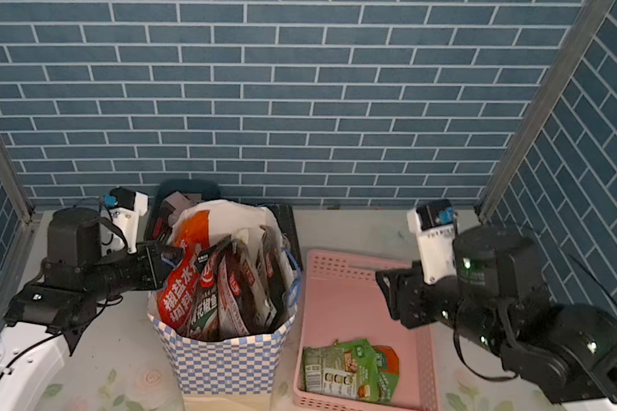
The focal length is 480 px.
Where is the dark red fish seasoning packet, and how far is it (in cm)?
(276, 276), 79.8 cm
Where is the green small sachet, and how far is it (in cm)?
(361, 369), 90.7 cm
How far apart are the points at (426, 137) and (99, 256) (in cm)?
84.1
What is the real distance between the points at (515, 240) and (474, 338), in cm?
11.1
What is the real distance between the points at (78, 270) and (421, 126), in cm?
85.3
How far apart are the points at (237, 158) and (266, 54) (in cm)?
26.6
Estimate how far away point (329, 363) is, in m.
0.93
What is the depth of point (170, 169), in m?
1.19
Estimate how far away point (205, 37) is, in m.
0.94
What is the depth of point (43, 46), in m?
0.96
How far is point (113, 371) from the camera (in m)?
0.95
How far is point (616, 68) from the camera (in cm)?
84.9
